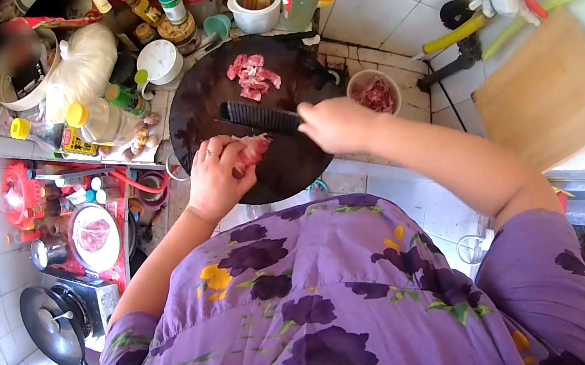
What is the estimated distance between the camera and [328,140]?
0.382m

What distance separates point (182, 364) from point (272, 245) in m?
0.150

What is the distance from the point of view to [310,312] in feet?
0.647

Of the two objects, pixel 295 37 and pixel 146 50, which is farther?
pixel 295 37

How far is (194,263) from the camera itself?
26.2 centimetres

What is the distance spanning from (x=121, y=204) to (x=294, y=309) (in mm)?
824

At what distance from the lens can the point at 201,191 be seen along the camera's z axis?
39.6cm

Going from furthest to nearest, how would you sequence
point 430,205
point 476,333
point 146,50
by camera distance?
point 430,205 > point 146,50 > point 476,333

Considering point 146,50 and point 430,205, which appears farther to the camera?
point 430,205

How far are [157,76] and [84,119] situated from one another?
5.85 inches

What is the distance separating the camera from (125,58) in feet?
1.272

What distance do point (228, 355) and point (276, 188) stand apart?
0.321 metres

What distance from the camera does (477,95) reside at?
474 millimetres

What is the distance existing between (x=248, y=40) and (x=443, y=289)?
0.539 metres

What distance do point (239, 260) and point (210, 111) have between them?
305 millimetres

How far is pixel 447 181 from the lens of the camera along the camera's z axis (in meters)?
0.292

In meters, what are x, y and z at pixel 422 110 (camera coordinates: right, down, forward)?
(0.443, -0.245, 0.820)

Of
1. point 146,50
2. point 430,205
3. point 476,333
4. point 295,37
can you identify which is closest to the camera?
point 476,333

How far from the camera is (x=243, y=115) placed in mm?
463

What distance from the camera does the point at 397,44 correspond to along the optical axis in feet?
2.515

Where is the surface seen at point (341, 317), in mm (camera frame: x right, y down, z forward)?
(39, 103, 186)

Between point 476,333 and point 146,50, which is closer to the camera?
point 476,333

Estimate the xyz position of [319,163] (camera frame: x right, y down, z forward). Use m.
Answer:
(0.047, -0.034, 0.476)
